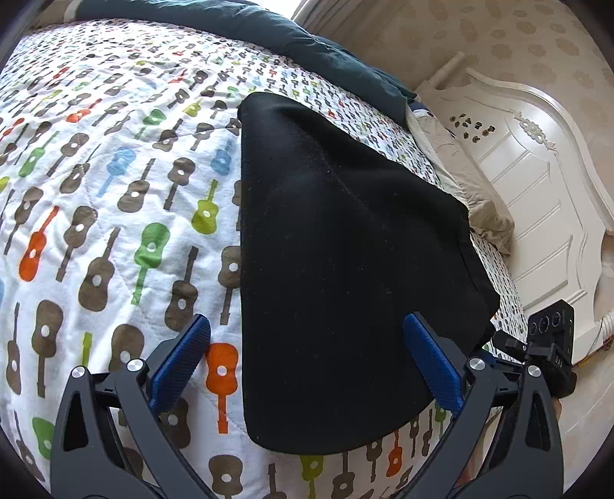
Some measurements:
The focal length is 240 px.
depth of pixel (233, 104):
0.226 metres
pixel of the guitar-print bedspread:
(115, 192)
